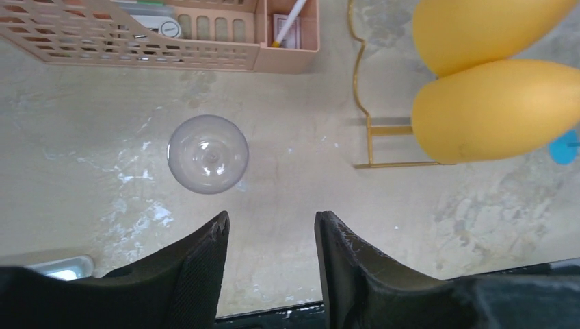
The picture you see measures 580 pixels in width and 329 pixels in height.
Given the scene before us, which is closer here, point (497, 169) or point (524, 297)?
point (524, 297)

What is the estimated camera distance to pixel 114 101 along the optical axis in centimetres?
36.8

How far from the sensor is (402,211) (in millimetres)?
470

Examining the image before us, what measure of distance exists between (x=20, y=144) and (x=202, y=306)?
0.387m

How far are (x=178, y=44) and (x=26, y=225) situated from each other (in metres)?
0.282

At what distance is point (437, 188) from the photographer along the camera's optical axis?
48.5cm

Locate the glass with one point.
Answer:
[207,154]

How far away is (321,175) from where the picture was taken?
436mm

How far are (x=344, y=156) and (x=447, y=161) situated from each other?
0.197 metres

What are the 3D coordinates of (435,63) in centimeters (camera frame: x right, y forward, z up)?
(12.2, 25.2, 9.0)

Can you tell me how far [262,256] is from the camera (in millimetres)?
417

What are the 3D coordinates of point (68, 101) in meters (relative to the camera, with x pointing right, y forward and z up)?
(-0.277, 0.356, 0.081)

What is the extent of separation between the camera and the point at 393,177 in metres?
0.465

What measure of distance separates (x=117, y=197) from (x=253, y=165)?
0.177m

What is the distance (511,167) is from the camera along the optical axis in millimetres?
523

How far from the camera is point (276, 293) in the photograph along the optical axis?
0.422 metres

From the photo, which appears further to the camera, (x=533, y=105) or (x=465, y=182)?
(x=465, y=182)
